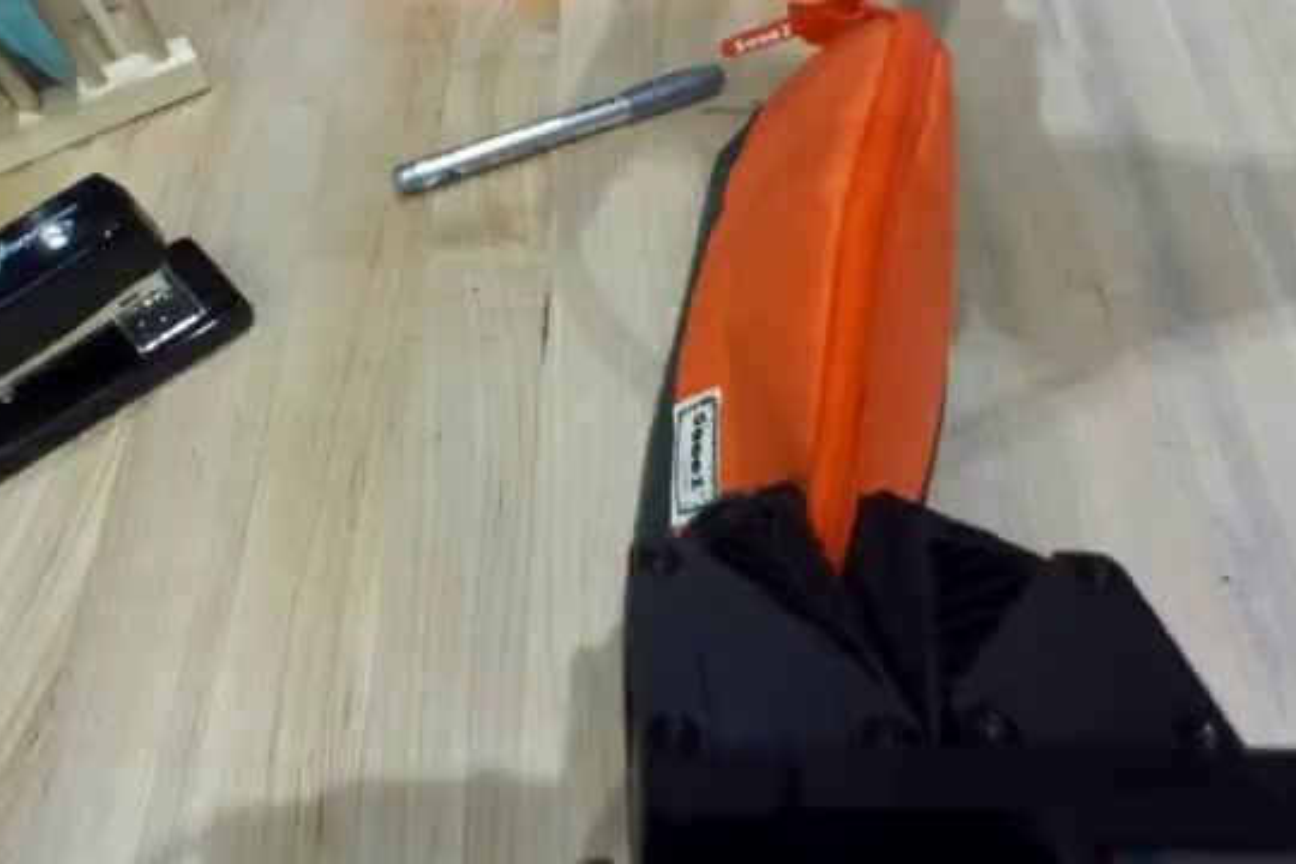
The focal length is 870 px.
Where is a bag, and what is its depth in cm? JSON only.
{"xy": [802, 394], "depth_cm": 19.6}
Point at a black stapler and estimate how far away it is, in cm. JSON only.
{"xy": [78, 308], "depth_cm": 26.2}
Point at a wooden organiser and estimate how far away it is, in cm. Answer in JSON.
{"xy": [142, 75], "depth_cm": 34.0}
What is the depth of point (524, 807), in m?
0.246
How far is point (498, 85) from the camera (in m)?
0.367
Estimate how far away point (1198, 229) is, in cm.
34.8
